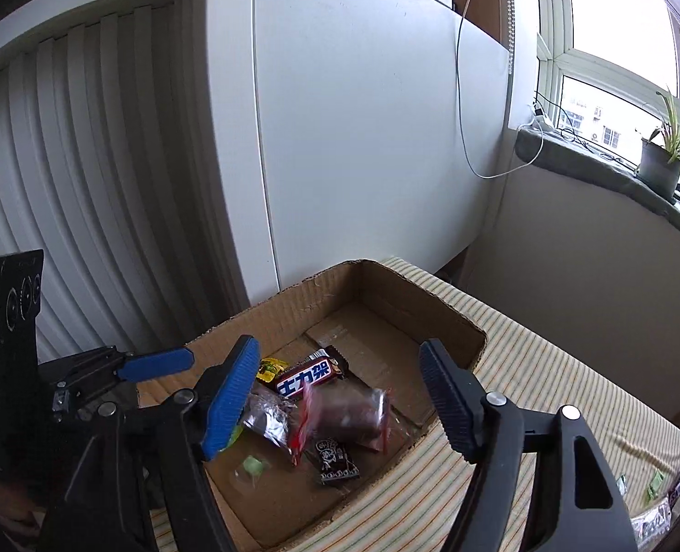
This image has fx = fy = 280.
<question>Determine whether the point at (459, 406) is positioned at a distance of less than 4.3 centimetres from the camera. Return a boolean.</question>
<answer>false</answer>
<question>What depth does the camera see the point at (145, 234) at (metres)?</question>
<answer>0.281 metres</answer>
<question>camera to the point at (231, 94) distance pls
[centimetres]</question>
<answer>15.9 centimetres</answer>
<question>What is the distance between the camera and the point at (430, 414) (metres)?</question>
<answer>0.219 metres</answer>
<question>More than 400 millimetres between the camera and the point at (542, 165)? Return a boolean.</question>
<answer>true</answer>
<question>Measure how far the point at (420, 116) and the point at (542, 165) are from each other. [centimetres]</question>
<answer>41.3 centimetres</answer>
